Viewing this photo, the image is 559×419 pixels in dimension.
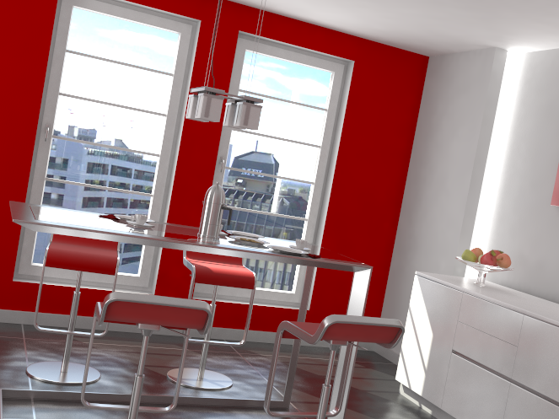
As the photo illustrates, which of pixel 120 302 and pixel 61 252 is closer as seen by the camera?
pixel 120 302

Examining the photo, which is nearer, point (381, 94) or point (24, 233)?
point (24, 233)

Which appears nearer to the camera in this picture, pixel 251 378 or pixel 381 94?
pixel 251 378

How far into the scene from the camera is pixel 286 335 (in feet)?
11.2

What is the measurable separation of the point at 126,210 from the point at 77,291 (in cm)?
139

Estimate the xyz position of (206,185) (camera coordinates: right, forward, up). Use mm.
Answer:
(-555, 5834, 181)

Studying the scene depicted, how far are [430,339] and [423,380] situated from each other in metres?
0.28

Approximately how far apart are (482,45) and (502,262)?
172 cm

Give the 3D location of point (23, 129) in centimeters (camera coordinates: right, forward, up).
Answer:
(-177, 535, 55)

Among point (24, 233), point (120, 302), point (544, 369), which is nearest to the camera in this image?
point (120, 302)

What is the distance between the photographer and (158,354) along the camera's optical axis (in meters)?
5.24

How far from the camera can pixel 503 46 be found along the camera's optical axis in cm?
544

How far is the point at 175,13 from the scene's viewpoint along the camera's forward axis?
5.62 meters

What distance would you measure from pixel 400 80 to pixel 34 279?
3305mm

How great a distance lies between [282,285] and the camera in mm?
6273

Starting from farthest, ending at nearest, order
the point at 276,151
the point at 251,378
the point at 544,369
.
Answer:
the point at 276,151 > the point at 251,378 > the point at 544,369

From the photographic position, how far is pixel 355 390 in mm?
5120

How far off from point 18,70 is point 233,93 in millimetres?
1561

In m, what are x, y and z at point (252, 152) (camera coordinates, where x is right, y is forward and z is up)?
(-0.21, 6.06, 0.46)

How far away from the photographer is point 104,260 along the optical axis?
432 centimetres

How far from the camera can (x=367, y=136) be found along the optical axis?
6.26m

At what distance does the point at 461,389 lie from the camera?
4497 mm

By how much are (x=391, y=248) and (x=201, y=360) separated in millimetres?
2311
